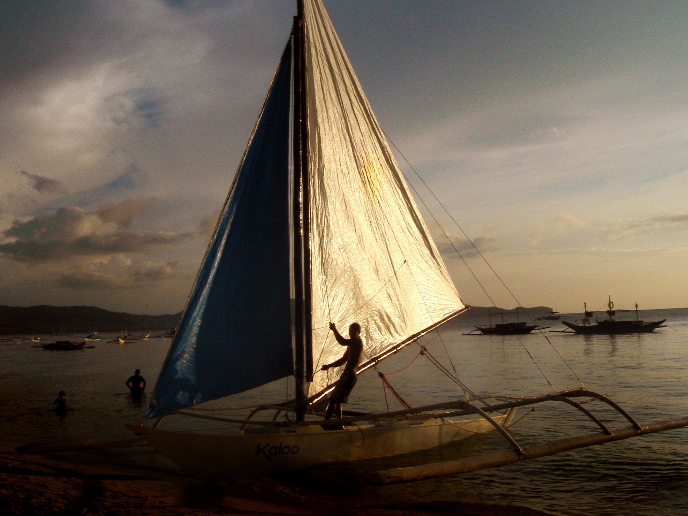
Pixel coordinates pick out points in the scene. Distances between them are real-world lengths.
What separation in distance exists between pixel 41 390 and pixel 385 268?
24337mm

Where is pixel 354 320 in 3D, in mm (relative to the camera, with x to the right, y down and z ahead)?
(197, 1161, 8980)

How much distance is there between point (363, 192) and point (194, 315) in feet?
14.1

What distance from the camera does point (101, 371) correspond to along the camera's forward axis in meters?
38.1

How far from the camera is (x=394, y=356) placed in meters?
52.0

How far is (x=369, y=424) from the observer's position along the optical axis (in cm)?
969

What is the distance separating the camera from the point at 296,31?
8968 millimetres

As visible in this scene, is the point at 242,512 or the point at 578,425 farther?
the point at 578,425

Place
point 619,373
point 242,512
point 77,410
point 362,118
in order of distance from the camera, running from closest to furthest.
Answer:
point 242,512
point 362,118
point 77,410
point 619,373

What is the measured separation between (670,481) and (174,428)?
39.3ft

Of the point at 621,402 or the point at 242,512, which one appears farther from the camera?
the point at 621,402

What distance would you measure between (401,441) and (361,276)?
3.08m

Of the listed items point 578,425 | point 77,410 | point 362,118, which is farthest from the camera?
point 77,410

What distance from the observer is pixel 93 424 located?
15447 mm

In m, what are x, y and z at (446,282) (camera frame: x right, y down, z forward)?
(2.35, 0.57, 11.19)

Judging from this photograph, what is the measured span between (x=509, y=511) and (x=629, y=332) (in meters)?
74.9

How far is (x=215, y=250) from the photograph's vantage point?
25.8 ft

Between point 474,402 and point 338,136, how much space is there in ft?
39.9

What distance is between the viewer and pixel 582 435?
7819 millimetres

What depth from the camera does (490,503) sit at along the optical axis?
26.2 feet

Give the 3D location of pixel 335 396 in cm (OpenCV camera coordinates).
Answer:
(-15, 237, 829)

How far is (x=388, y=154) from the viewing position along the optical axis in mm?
10992

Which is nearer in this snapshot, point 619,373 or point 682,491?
point 682,491
